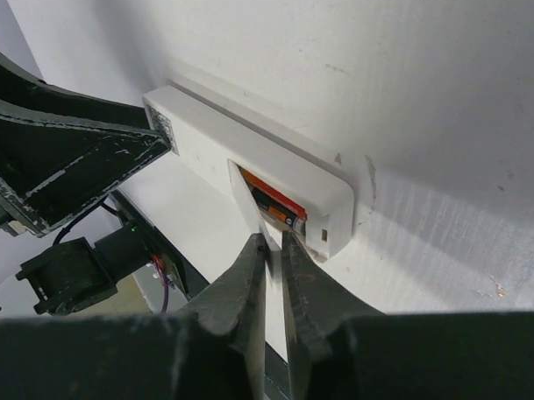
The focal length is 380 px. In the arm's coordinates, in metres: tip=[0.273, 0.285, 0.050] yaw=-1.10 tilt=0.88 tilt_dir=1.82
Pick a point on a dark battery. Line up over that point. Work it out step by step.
Dark battery: pixel (281, 214)
Where the gripper would land: (301, 222)
Gap right in the image ~ -0.012 m
Gap up in the image ~ -0.004 m
Image right, in the arm's axes = (cos(yaw), sin(yaw)) = (cos(-1.10), sin(-1.10)) = (0.454, -0.891)
Image up, in the arm's axes = (-sin(yaw), cos(yaw)) = (0.891, 0.454)
Move = gap right * image right + gap up * image up = -0.012 * (0.454, -0.891) + (-0.004) * (0.891, 0.454) = (-0.009, 0.009) m
Goal = tip + move = (0.273, 0.285) + (-0.009, 0.009) = (0.264, 0.294) m
Distance to move = sqrt((-0.009)**2 + 0.009**2) = 0.013 m
Lined up before the move (within 0.02 m)? 0.013 < 0.02, so yes
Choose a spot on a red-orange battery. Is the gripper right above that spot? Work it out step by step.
Red-orange battery: pixel (273, 192)
Where the gripper would land: (301, 222)
Gap right in the image ~ -0.017 m
Gap up in the image ~ 0.005 m
Image right, in the arm's axes = (cos(yaw), sin(yaw)) = (cos(-1.10), sin(-1.10)) = (0.454, -0.891)
Image up, in the arm's axes = (-sin(yaw), cos(yaw)) = (0.891, 0.454)
Move = gap right * image right + gap up * image up = -0.017 * (0.454, -0.891) + 0.005 * (0.891, 0.454) = (-0.003, 0.017) m
Goal = tip + move = (0.273, 0.285) + (-0.003, 0.017) = (0.270, 0.302) m
Distance to move = sqrt((-0.003)**2 + 0.017**2) = 0.017 m
Lined up (within 0.02 m)? 0.017 < 0.02, so yes
